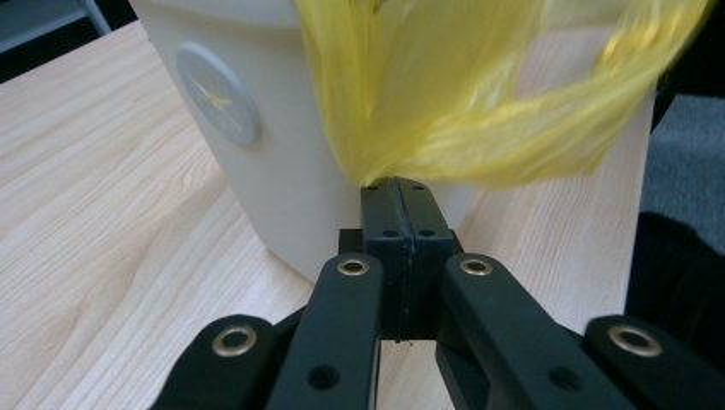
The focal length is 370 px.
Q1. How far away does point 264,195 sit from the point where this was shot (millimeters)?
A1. 161

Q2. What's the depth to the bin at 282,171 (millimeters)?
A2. 124

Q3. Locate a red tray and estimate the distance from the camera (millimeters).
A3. Can't see any red tray.

